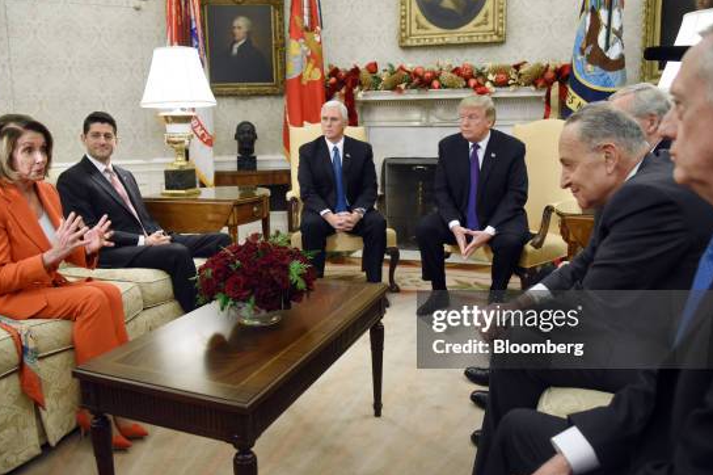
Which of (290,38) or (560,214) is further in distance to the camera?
(290,38)

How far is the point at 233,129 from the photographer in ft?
21.7

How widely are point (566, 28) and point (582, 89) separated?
34.9 inches

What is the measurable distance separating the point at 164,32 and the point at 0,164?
3.84 m

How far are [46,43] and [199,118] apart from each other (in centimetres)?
147

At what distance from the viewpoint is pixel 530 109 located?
227 inches

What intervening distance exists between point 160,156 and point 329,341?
182 inches

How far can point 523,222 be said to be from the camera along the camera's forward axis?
4.24m

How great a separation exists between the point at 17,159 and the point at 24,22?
10.7 feet

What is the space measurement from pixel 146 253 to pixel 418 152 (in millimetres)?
3401

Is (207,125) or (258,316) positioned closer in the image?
(258,316)

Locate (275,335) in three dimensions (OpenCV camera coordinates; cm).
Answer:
(-30, 37, 227)

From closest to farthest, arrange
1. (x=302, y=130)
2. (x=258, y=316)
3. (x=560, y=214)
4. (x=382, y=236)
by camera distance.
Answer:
(x=258, y=316), (x=560, y=214), (x=382, y=236), (x=302, y=130)

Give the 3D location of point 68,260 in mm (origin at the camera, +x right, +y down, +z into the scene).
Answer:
(-1454, 116, 3048)

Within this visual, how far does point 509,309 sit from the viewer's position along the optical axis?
2301mm

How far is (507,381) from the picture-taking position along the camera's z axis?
205 centimetres

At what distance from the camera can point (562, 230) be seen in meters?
3.68

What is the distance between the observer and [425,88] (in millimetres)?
5916

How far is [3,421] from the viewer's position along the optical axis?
2.36 meters

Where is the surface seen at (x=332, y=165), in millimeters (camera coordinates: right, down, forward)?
(-193, -567, 4832)

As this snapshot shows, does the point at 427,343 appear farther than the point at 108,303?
Yes

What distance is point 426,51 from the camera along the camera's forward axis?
20.3ft

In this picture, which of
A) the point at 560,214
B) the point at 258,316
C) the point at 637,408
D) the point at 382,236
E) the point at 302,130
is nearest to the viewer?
the point at 637,408
